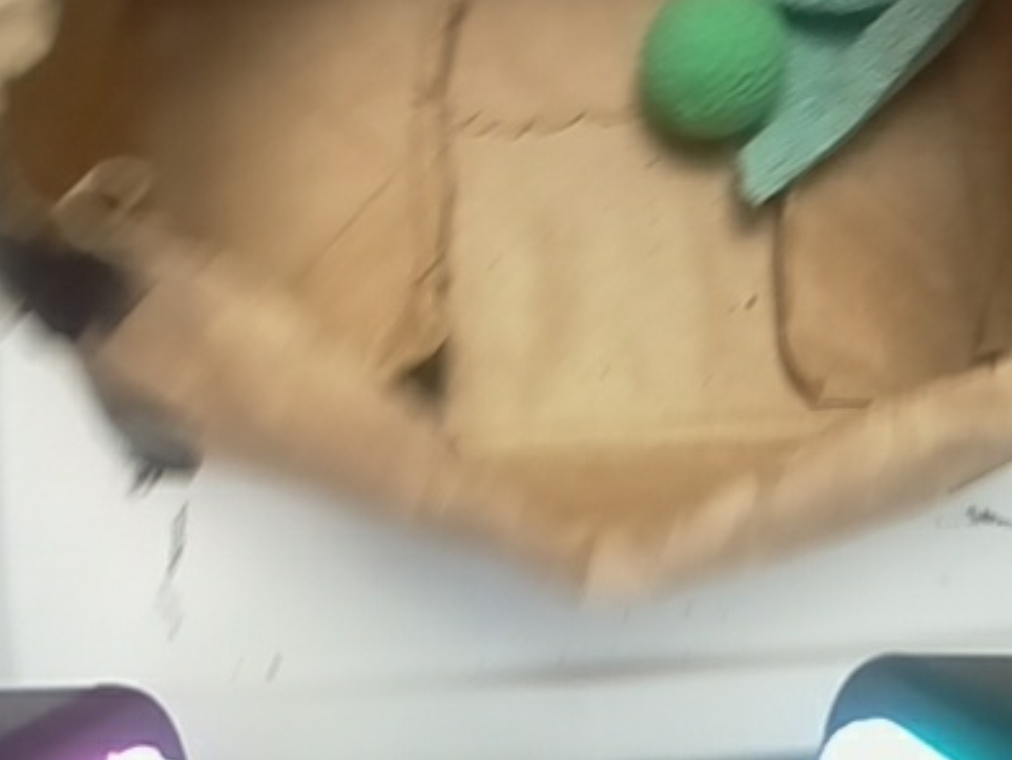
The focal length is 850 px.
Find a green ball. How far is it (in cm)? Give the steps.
Pixel: (710, 65)
Endpoints: (642, 55), (780, 69)
Apparent size = √((780 − 642)² + (69 − 55)²) = 139 px
Real size ≈ 3.8 cm
Depth = focal length × real size ÷ apparent size = 850 × 3.8 ÷ 139 = 23.2 cm
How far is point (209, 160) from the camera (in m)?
0.260
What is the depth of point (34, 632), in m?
0.239
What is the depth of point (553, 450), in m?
0.246
